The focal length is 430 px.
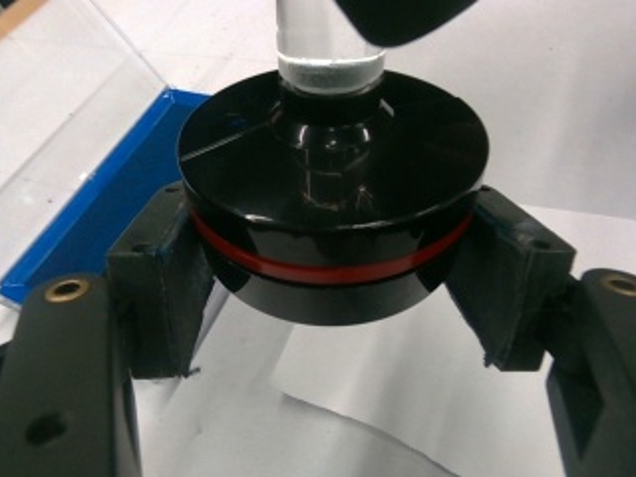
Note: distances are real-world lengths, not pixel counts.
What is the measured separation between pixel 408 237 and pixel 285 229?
0.019 m

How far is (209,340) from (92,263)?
0.062 metres

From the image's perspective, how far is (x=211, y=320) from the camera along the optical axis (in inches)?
6.66

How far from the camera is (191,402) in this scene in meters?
0.153

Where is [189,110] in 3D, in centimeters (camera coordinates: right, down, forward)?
(-6.8, -6.7, 22.3)

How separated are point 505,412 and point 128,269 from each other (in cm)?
12.0

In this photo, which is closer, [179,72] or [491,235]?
[491,235]

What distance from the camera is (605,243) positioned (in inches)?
6.29

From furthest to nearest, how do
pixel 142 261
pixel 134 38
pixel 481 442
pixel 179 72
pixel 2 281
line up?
pixel 134 38, pixel 179 72, pixel 2 281, pixel 481 442, pixel 142 261

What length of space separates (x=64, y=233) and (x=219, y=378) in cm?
10.0

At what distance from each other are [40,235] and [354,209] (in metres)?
0.179

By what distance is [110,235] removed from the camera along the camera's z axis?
0.603ft

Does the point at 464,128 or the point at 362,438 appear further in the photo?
the point at 362,438

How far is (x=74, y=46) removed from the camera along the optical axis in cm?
31.5

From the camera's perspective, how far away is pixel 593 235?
0.162 meters

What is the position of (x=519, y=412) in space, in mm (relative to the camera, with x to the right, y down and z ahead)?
(62, 53, 134)

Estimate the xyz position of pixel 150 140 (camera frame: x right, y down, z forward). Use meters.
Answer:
(-0.085, -0.050, 0.214)

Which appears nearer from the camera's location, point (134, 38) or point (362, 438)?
point (362, 438)

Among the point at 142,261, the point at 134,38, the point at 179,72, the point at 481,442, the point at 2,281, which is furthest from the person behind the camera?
the point at 134,38

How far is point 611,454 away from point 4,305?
0.209m

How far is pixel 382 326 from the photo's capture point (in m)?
0.156

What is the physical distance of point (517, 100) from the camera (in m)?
0.207

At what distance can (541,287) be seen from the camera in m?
0.076
